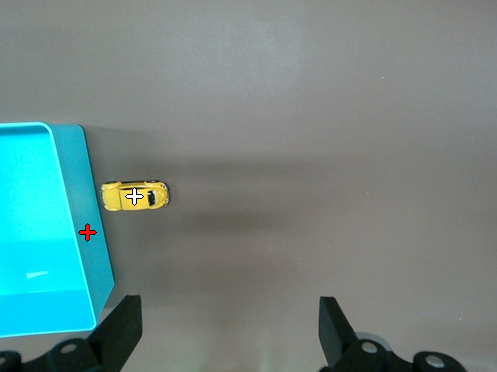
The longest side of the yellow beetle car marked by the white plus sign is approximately 0.108 m.
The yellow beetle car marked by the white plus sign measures 0.046 m across.
